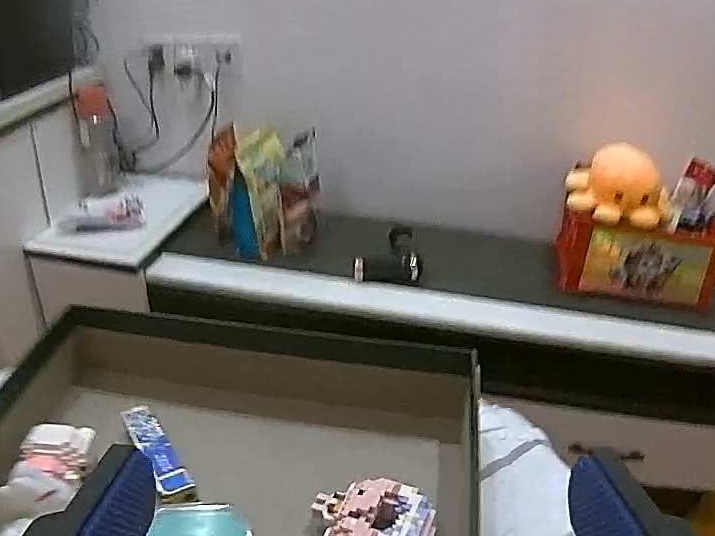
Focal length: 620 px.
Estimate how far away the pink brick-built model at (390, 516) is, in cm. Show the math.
Actual size ~ 6.2 cm
Endpoints: (316, 514), (435, 518)
Apparent size = sqrt((435 - 316)**2 + (518 - 514)**2) = 119 px
Distance = focal length * actual size / apparent size = 620 * 6.2 / 119 = 32.3 cm
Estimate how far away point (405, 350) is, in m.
0.379
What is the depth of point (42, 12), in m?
1.121
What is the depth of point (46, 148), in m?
1.192
